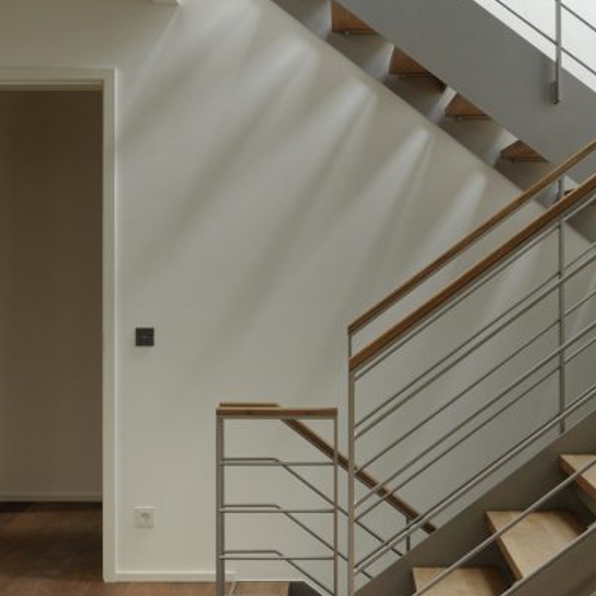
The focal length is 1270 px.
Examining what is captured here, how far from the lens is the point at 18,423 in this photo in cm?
755

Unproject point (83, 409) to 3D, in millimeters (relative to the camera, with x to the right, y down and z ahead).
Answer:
(-1247, 650, 7498)

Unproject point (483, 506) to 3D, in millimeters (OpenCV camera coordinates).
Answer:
(577, 646, 3926)

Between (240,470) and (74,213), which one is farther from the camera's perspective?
(74,213)

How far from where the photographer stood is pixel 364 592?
3.97m

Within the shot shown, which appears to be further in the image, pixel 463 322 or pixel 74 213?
pixel 74 213

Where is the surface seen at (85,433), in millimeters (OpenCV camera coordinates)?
(-1238, 791, 7501)

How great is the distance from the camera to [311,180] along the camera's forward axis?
5399 mm

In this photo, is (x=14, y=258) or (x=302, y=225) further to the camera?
(x=14, y=258)

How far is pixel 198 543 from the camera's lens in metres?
5.46

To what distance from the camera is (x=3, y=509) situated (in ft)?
23.7

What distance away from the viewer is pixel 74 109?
7.49 m

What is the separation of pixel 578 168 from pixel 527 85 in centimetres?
71

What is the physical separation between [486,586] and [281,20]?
2707 mm

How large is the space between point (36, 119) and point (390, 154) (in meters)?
2.92

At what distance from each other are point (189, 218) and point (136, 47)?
2.50ft

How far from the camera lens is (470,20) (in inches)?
172

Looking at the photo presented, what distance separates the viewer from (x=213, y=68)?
5.41 meters

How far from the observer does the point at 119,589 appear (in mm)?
5365

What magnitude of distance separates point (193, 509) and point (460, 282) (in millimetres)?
2844

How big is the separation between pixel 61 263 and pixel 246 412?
140 inches
